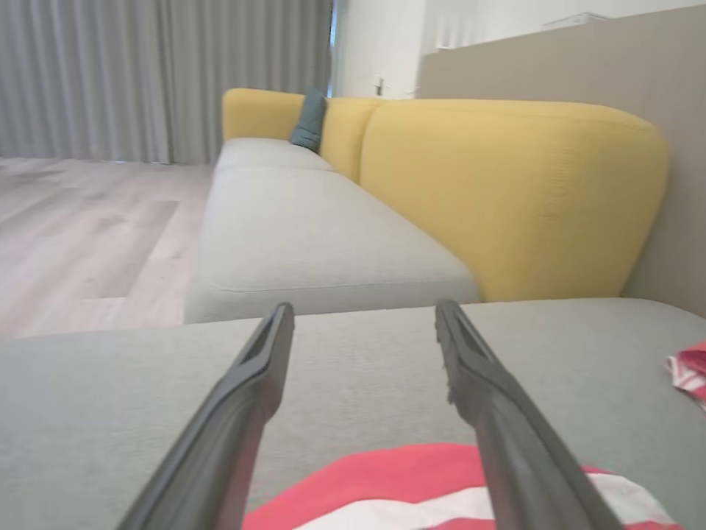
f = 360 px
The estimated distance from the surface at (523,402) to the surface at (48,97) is 411.8 centimetres.
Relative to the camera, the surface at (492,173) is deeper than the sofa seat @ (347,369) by 40.6 centimetres.
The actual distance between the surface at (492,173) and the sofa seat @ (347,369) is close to 58.7 centimetres.
